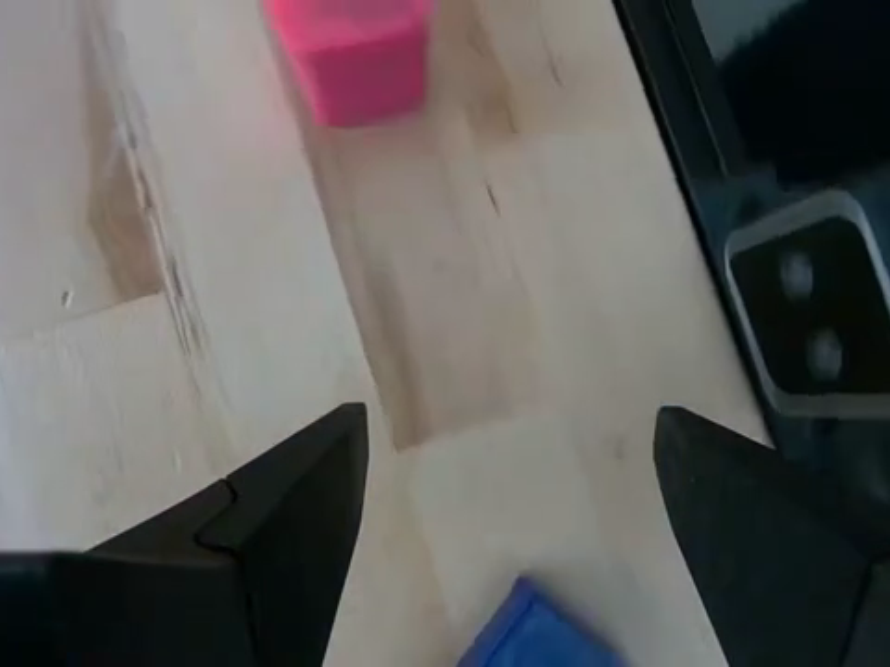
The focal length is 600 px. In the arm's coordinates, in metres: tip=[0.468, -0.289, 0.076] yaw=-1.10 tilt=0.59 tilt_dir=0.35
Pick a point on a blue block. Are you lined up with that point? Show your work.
Blue block: pixel (533, 638)
Spot straight below the gripper: (482, 454)
Gap right in the image ≈ 0.010 m
Gap up in the image ≈ -0.042 m
Image right, in the arm's axes = (cos(yaw), sin(yaw)) = (cos(-1.10), sin(-1.10)) = (0.454, -0.891)
Image up, in the arm's axes = (-sin(yaw), cos(yaw)) = (0.891, 0.454)
Move = gap right · image right + gap up · image up = 0.010 · (0.454, -0.891) + (-0.042) · (0.891, 0.454) = (-0.033, -0.028) m
Goal = tip + move = (0.468, -0.289) + (-0.033, -0.028) = (0.435, -0.317) m
Length of the move = √((-0.033)² + (-0.028)²) = 0.043 m
Lined up (within 0.02 m)? 0.043 ≥ 0.02, so no
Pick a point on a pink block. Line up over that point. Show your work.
Pink block: pixel (355, 39)
Spot straight below the gripper: (482, 454)
Gap right in the image ≈ -0.031 m
Gap up in the image ≈ 0.082 m
Image right, in the arm's axes = (cos(yaw), sin(yaw)) = (cos(-1.10), sin(-1.10)) = (0.454, -0.891)
Image up, in the arm's axes = (-sin(yaw), cos(yaw)) = (0.891, 0.454)
Move = gap right · image right + gap up · image up = -0.031 · (0.454, -0.891) + 0.082 · (0.891, 0.454) = (0.059, 0.065) m
Goal = tip + move = (0.468, -0.289) + (0.059, 0.065) = (0.527, -0.224) m
Length of the move = √(0.059² + 0.065²) = 0.088 m
Lined up before the move (within 0.02 m)? 0.088 ≥ 0.02, so no
